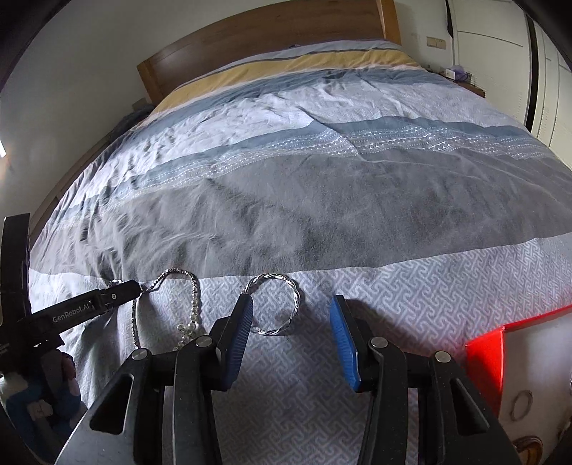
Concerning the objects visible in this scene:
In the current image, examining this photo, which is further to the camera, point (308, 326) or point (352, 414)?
point (308, 326)

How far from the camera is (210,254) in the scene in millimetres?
169

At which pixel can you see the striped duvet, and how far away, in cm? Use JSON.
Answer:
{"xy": [321, 200], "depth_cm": 17.8}

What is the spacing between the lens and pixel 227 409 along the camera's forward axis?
9.5cm

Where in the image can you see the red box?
(490, 357)

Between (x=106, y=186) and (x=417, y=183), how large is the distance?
0.63 metres

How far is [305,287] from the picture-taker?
5.18 inches

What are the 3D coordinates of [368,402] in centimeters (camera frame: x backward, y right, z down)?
(-8.3, 3.8, 7.8)

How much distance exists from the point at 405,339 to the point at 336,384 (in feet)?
0.14

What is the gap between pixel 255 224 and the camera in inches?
7.03

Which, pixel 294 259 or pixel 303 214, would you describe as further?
pixel 303 214

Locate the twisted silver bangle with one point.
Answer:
(275, 304)

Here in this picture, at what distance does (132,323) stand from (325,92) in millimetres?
549

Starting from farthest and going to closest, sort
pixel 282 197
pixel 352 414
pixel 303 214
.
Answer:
pixel 282 197 → pixel 303 214 → pixel 352 414

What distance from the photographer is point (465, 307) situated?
0.09 metres

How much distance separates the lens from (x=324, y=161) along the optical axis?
215 mm

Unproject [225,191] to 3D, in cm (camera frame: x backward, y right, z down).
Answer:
(-22.4, -7.1, -5.6)

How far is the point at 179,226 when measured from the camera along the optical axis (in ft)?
0.68

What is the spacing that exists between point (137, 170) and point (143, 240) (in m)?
0.32

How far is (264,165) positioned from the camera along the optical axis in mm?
239
